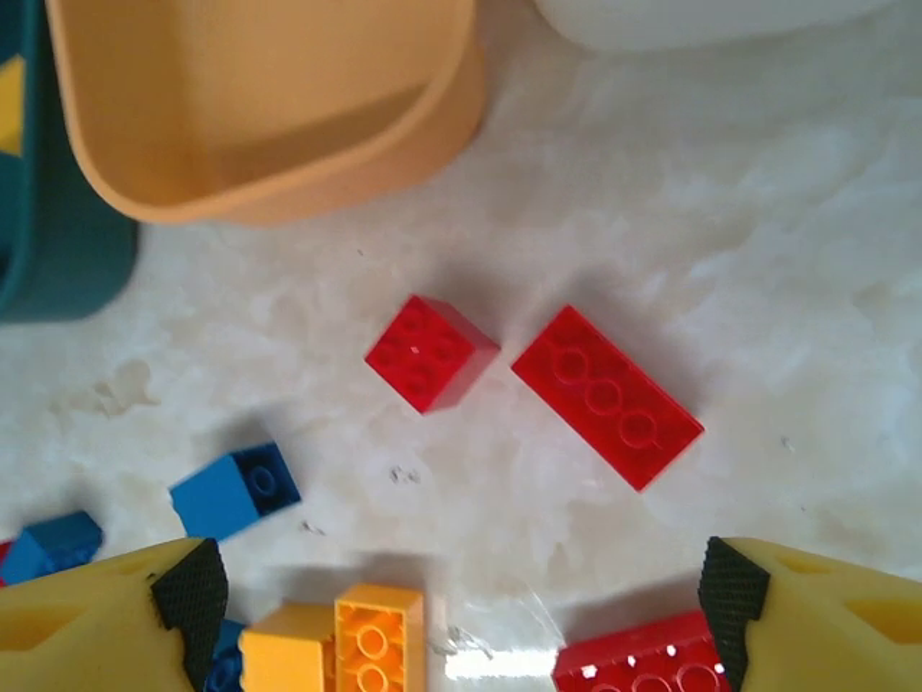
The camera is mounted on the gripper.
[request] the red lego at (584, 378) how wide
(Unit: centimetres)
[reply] I'd put it at 3.1 centimetres.
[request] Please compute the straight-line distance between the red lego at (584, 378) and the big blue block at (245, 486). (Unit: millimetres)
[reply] Around 146 millimetres, point to point.
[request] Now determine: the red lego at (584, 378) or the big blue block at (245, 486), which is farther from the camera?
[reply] That's the big blue block.
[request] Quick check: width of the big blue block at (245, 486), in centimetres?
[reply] I'd say 3.1 centimetres.
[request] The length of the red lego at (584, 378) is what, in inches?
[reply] About 2.4 inches, I think.
